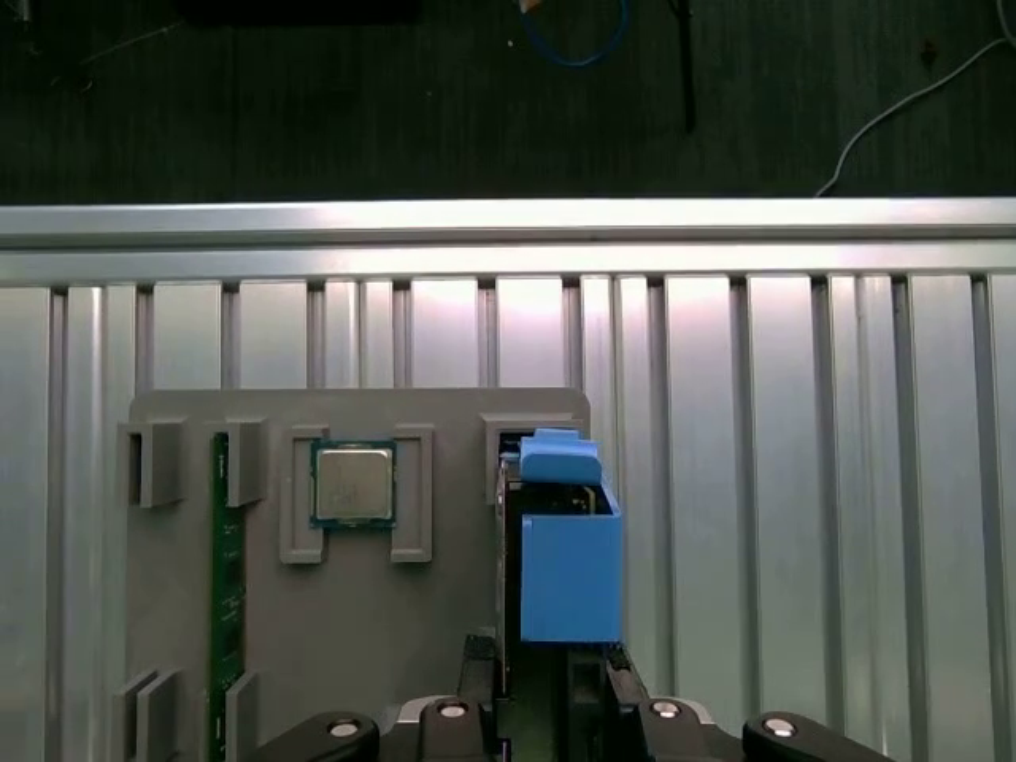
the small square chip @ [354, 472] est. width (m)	0.03
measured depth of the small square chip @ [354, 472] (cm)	27
